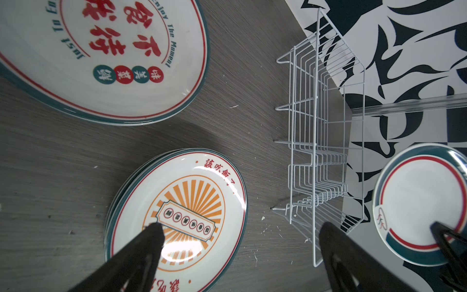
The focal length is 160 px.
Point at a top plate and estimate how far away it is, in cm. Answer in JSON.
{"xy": [420, 187], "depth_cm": 26.9}
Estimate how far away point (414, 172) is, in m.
0.266
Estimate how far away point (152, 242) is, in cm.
8.6
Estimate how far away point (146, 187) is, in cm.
17.7
